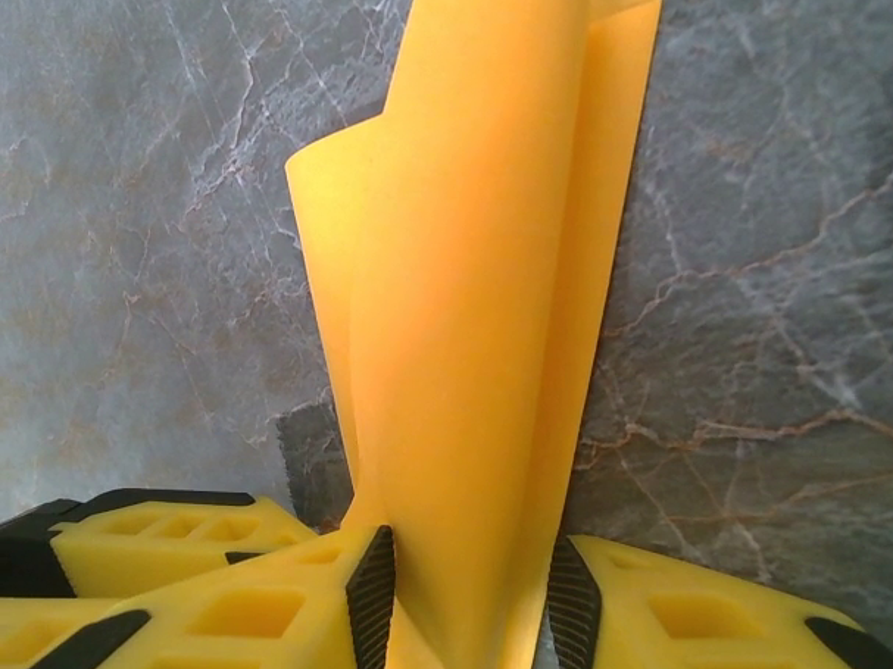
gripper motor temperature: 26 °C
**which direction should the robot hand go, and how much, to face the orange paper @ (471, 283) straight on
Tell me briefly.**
Approximately 0 cm to the left and 4 cm up.

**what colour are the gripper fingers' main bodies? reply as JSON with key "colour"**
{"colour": "yellow"}

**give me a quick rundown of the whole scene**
A gripper with yellow fingers and black ribbed pads is at the bottom of the view, with a folded or rolled orange-yellow sheet between its jaws. The sheet lies over a grey, stone-look surface with pale and rusty veins. A small dark patch with a jagged edge shows just left of the sheet.

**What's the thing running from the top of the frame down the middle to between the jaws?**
It's a loosely rolled or folded sheet that looks like paper.

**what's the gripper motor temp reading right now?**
The gripper motor is reading 26 °C.

